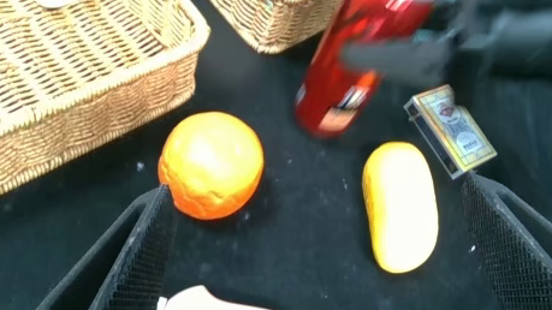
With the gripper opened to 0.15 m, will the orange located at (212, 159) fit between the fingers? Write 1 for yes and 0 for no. 1
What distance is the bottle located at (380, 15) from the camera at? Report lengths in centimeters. 25.5 cm.
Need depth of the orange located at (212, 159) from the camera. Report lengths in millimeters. 249 mm.
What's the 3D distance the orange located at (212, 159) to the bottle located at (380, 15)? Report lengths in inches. 5.7 in.
